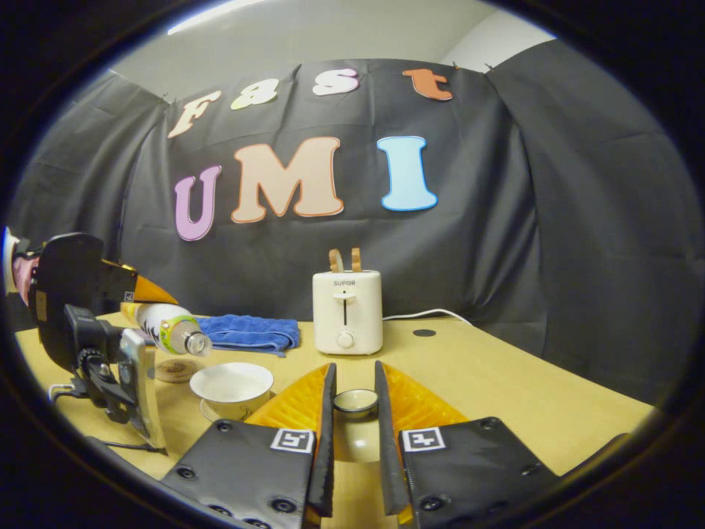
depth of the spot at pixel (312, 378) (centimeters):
11.8
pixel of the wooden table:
(511, 390)
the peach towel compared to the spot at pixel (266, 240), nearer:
Can't see any peach towel
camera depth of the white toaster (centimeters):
42.4
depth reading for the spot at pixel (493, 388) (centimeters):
24.5
